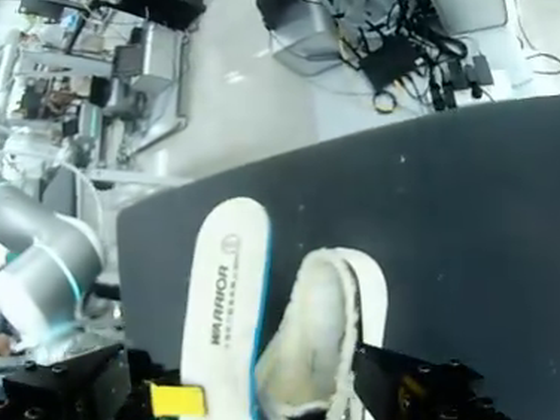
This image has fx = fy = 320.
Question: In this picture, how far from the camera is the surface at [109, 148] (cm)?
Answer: It's about 263 centimetres away.

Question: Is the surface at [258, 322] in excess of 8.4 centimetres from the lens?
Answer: Yep

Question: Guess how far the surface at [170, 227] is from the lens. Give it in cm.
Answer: It's roughly 53 centimetres from the lens.

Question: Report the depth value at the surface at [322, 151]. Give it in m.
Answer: I'd estimate 0.34 metres.

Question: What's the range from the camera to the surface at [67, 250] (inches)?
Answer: About 13 inches.

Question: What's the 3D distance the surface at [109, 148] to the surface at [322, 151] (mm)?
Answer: Straight line: 2874 millimetres.

